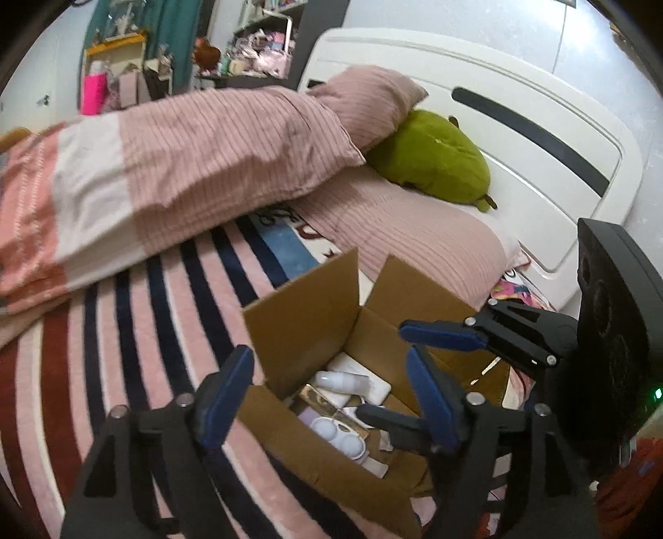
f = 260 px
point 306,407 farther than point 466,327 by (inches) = 4.4
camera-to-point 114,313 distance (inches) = 11.5
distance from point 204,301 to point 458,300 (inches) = 13.5
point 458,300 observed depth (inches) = 8.3
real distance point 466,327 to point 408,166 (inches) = 20.4
